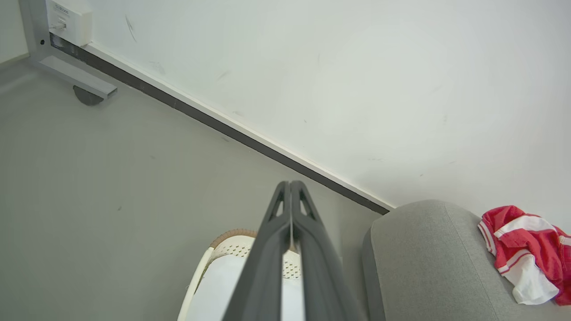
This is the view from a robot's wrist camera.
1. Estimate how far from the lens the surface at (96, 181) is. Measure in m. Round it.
approximately 0.47 metres
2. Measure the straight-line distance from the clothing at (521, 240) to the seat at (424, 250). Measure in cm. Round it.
approximately 19 centimetres
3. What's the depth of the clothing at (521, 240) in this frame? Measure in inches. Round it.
approximately 17 inches
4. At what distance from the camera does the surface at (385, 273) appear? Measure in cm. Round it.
approximately 58 centimetres
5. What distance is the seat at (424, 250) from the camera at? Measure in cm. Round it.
approximately 52 centimetres
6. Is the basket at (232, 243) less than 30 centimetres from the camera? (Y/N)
N
